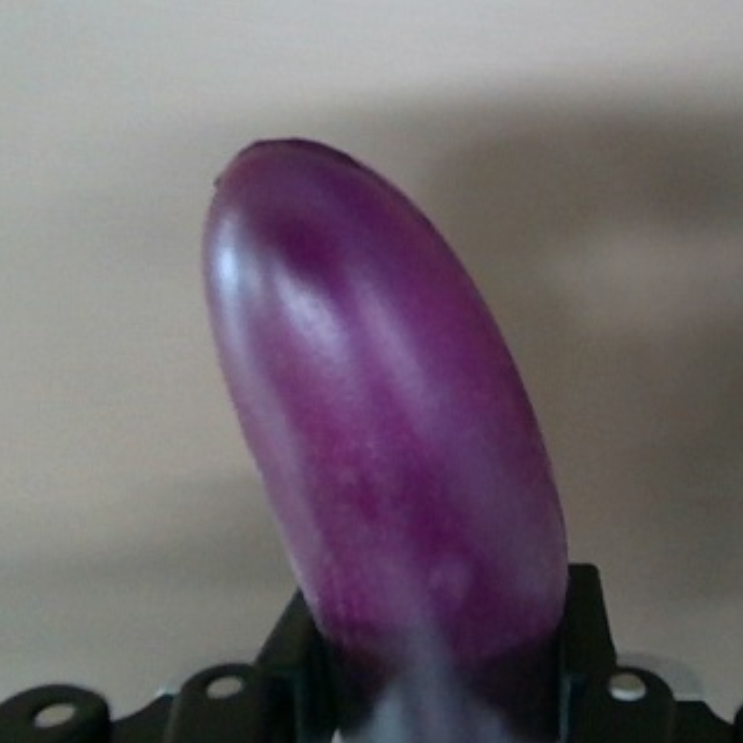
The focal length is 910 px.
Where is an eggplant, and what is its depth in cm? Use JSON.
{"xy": [389, 424], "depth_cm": 10.7}
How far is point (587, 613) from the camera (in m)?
0.139
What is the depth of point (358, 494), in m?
0.109
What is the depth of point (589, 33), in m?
0.175
